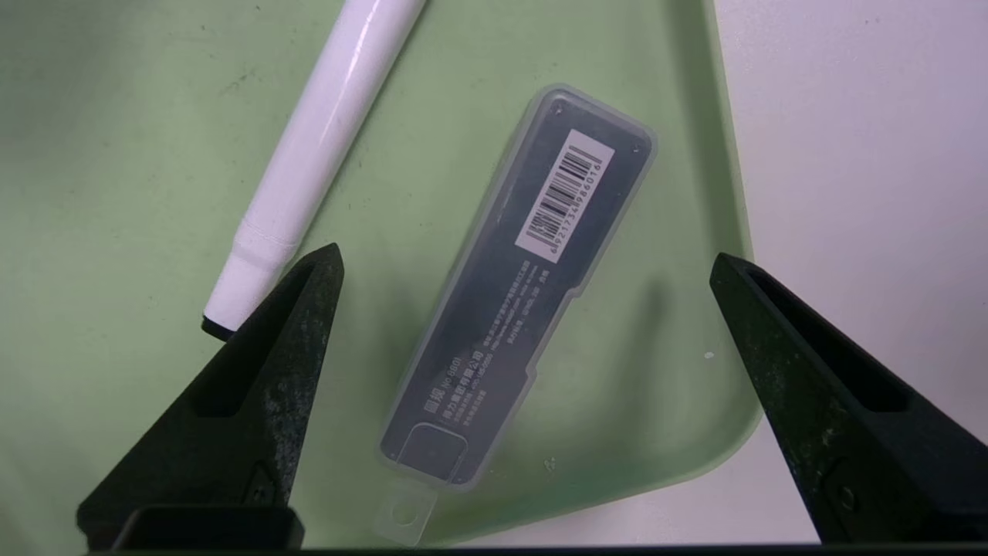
What distance is the pen from the camera at? (Unit: millimetres) From the lens, the pen is about 129 millimetres away.
Tell me if the case would slide into a 20 millimetres opening without touching the sides. nope
Can you estimate how long the case is? (Unit: millimetres) The longest visible dimension of the case is 124 millimetres.
